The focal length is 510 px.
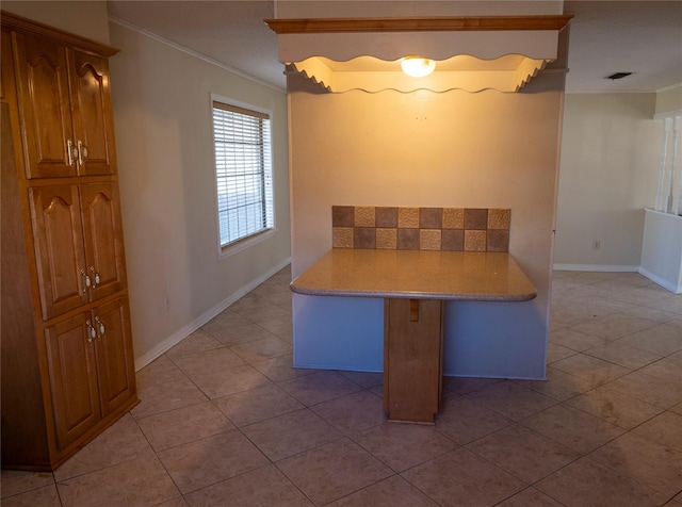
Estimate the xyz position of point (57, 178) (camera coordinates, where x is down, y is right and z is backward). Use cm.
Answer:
(-34, -129, -233)

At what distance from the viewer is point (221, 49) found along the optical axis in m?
4.11

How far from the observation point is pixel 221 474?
2377 millimetres

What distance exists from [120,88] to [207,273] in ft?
6.00

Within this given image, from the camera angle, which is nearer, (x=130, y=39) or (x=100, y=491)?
(x=100, y=491)

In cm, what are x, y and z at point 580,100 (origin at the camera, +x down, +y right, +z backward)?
(-186, 291, -625)

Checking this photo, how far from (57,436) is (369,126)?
2382 mm

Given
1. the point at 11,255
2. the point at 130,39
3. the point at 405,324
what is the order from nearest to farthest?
1. the point at 11,255
2. the point at 405,324
3. the point at 130,39

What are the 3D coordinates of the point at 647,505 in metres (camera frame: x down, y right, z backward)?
(1.06, 1.29, -2.16)

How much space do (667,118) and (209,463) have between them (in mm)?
6276

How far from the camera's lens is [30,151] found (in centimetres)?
217

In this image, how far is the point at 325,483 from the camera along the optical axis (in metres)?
2.31

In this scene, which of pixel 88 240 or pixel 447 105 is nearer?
pixel 88 240

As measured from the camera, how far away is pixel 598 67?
4.62 m

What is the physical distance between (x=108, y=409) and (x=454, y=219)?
7.50ft

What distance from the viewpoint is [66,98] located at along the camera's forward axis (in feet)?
7.83

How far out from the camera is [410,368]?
9.02 ft

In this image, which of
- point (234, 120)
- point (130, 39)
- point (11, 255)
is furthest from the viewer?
point (234, 120)

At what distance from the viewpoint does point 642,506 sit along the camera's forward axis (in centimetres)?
216

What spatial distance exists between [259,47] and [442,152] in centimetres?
177

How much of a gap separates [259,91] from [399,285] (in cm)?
415

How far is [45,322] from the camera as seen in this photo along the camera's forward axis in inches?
90.7

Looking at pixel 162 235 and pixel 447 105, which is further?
pixel 162 235
